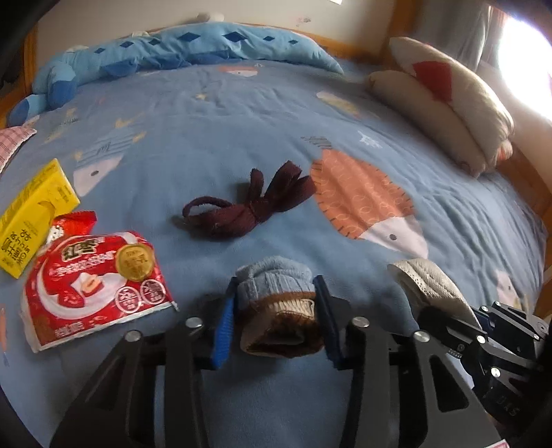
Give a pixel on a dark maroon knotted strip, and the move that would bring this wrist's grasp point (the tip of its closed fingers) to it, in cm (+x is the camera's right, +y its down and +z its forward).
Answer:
[248, 210], offset (-2.1, -5.0, 3.0)

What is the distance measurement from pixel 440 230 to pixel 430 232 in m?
0.03

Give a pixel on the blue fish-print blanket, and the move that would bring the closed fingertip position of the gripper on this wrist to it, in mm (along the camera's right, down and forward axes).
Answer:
(345, 103), offset (181, -369, 337)

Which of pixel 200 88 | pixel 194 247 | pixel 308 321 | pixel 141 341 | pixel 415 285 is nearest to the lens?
pixel 141 341

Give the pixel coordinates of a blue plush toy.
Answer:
(173, 52)

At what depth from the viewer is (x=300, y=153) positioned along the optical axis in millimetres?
246

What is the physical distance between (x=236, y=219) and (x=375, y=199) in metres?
0.16

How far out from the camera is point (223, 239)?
0.518ft

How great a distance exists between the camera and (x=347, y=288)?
5.67 inches

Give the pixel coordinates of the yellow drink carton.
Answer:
[33, 221]

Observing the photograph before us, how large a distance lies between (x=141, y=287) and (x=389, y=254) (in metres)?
0.20

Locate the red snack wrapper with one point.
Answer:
(93, 286)

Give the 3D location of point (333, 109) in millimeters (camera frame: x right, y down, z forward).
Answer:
(126, -271, 409)

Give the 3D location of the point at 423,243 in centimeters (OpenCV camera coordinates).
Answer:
(16.0, 1.4, 19.1)

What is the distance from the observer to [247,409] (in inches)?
3.38

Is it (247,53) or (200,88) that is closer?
(200,88)

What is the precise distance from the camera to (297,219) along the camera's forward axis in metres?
0.19

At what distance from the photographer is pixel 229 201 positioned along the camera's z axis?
0.588 ft

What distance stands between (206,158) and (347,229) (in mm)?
164

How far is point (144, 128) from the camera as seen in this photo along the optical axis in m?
0.25

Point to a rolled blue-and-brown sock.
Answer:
(278, 310)

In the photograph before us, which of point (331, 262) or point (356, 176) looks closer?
point (331, 262)

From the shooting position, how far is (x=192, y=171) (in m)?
0.20
